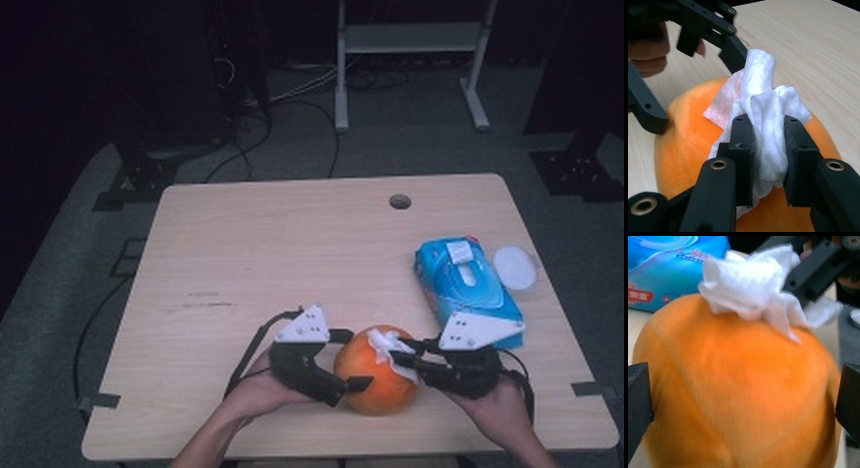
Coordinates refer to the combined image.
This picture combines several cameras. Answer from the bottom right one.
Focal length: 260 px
Report the depth value at the spot at [796, 360]. Reply in plain English. -> The spot at [796, 360] has a depth from the camera of 10.7 cm.
Give me the direct distance from the spot at [730, 400] to the orange ball at [737, 413]. Reply in plain English. -> The segment joining the spot at [730, 400] and the orange ball at [737, 413] has a length of 0.5 cm.
what depth is the orange ball at [737, 413] at
Reply in plain English. -> The picture puts the orange ball at [737, 413] at a depth of 9.3 cm.
I need to know which is nearer the camera, the spot at [668, 448] or the spot at [687, 282]. Reply in plain English. -> In this photo, of the spot at [668, 448] and the spot at [687, 282], the one closer to the camera is the spot at [668, 448].
Estimate how far from the lens the spot at [820, 247] is. Reply in plain English. -> Looking through the camera, the spot at [820, 247] is about 11.9 cm away.
In this photo, does the spot at [628, 402] lie less than 3 cm from the point the shot was taken from? -> no
Tell me how far into the scene the spot at [730, 400] sits, measured from the camera. Reply in plain English. -> Looking through the camera, the spot at [730, 400] is about 9.4 cm away.
how far away is the spot at [771, 421] from the camera in this shot
Reply in plain English. -> Relative to the camera, the spot at [771, 421] sits at a depth of 9.4 cm.
